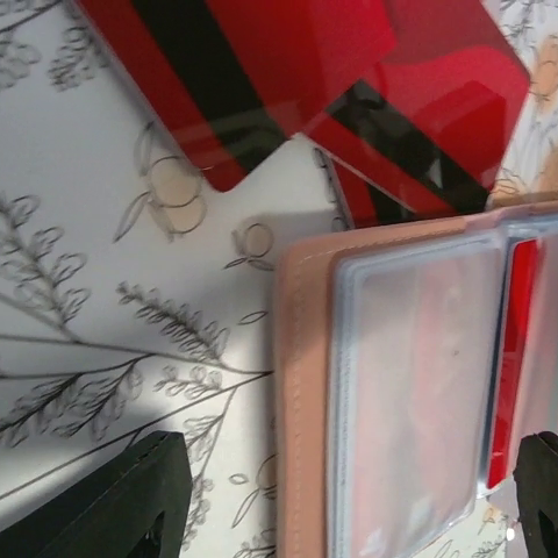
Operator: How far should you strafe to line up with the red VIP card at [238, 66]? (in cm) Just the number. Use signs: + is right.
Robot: -2.1
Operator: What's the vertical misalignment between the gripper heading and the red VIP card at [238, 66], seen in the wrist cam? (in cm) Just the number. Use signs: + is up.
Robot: +6.8
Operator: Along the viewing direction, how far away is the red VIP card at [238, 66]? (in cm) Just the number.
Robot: 8.7
